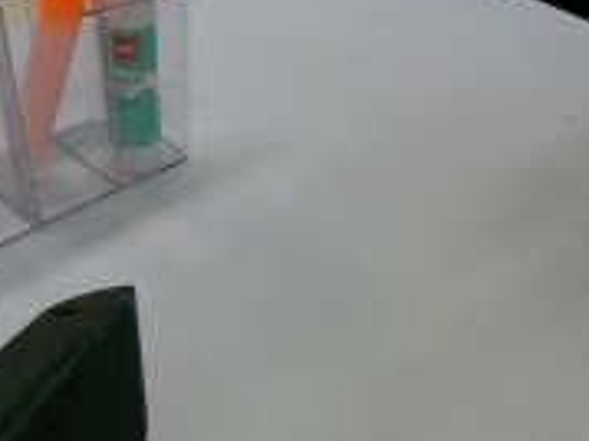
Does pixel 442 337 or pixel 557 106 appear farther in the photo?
pixel 557 106

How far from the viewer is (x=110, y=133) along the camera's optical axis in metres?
0.314

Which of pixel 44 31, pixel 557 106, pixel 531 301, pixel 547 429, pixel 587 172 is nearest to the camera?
pixel 547 429

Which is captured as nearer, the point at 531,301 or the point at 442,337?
the point at 442,337

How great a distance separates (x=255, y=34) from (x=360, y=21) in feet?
0.276

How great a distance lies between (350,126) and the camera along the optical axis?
405 mm

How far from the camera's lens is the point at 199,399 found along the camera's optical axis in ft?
0.816

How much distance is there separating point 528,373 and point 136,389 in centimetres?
20.8

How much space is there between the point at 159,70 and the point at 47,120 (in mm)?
54

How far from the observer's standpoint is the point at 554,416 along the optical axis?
0.253 meters

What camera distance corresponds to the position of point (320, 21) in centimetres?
51.5

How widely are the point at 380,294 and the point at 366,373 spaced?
4.4cm

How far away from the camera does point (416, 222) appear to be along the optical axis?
340 mm

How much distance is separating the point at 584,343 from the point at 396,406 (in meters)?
0.090

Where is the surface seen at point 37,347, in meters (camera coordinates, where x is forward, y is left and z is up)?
(0.083, 0.029, -0.015)

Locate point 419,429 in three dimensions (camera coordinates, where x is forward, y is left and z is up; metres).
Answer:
(0.244, -0.044, -0.074)

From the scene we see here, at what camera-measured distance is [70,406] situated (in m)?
0.079

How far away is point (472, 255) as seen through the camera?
32.4 centimetres

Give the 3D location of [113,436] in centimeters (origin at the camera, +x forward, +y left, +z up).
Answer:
(8.9, 2.2, -2.7)

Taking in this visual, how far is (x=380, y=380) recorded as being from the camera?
0.857ft

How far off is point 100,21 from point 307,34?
234mm

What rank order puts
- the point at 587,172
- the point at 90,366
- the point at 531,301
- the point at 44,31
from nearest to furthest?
the point at 90,366 → the point at 44,31 → the point at 531,301 → the point at 587,172
